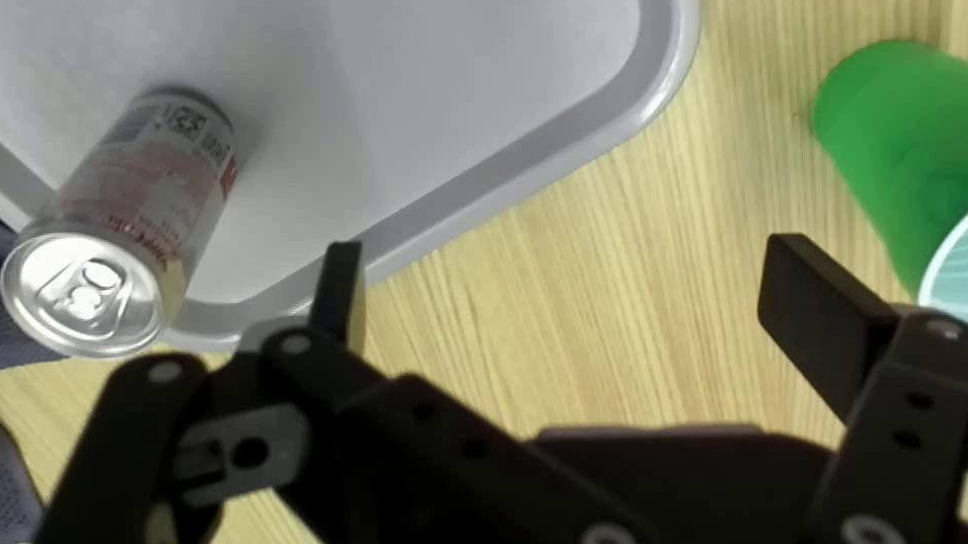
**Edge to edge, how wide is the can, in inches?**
Looks like 2.1 in.

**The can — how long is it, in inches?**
4.5 in, roughly.

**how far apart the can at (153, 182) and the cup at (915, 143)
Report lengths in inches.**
About 10.3 in.

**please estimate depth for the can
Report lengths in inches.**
Depth: 10.3 in.

